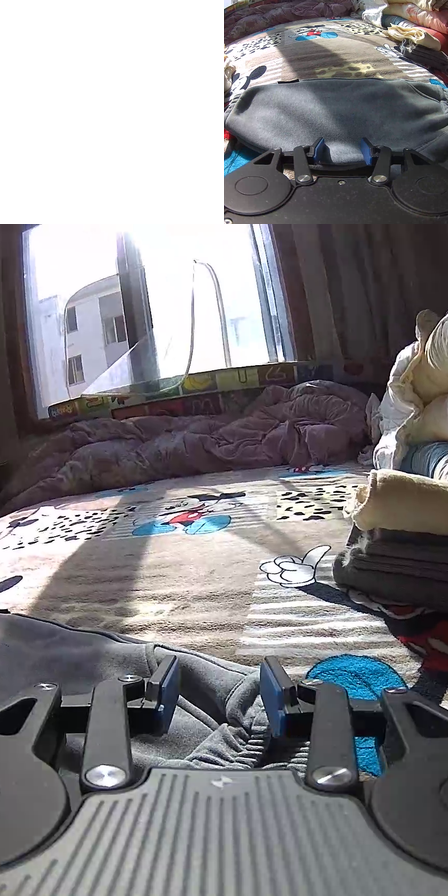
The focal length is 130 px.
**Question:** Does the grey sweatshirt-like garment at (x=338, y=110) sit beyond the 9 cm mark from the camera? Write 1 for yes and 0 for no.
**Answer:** 1

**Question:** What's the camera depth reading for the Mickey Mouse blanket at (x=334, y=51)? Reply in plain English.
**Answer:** The camera is 35.6 cm from the Mickey Mouse blanket at (x=334, y=51).

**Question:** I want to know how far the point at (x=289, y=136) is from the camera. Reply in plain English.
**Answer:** Somewhere near 15.3 cm.

